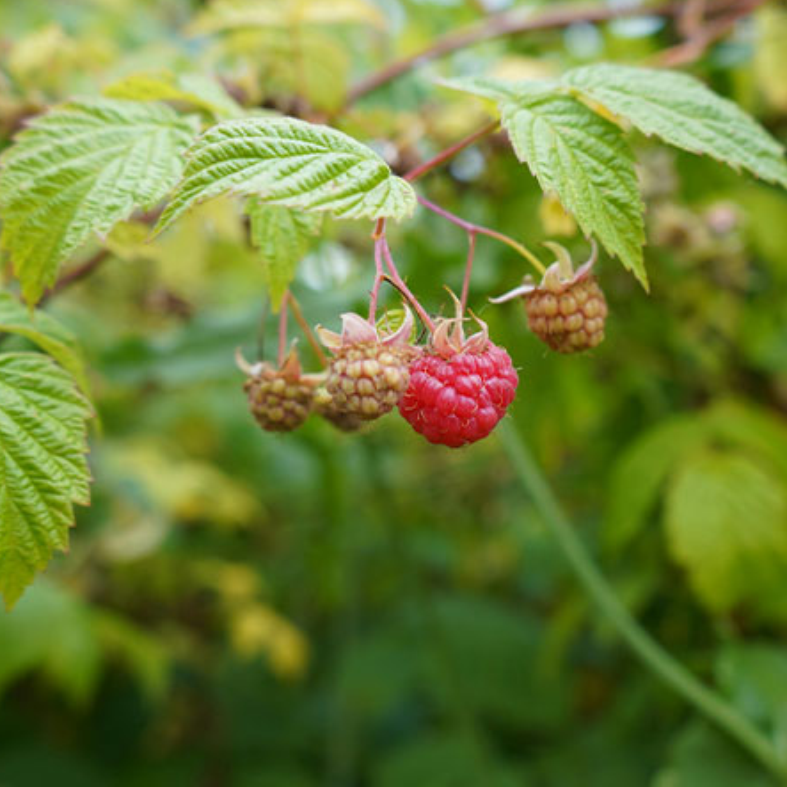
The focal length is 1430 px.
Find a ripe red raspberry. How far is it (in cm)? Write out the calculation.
Position in the image: (459, 388)
Opposite edges: (429, 441), (485, 327)
Apparent span = √((485 - 429)² + (441 - 327)²) = 127 px
Actual span ≈ 1.9 cm
Depth = focal length · actual span / apparent span = 1430 · 1.9 / 127 = 21.4 cm
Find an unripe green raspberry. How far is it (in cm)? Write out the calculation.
Position in the image: (366, 379)
Opposite edges: (324, 405), (416, 350)
Apparent span = √((416 - 324)² + (405 - 350)²) = 107 px
Actual span ≈ 1.5 cm
Depth = focal length · actual span / apparent span = 1430 · 1.5 / 107 = 20.0 cm
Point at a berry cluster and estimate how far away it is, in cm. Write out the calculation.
Position in the image: (427, 373)
Opposite edges: (253, 413), (604, 317)
Apparent span = √((604 - 253)² + (413 - 317)²) = 364 px
Actual span ≈ 5.4 cm
Depth = focal length · actual span / apparent span = 1430 · 5.4 / 364 = 21.2 cm
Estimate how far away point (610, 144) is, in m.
0.220
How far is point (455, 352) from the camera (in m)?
0.213
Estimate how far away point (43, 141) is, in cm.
22.2
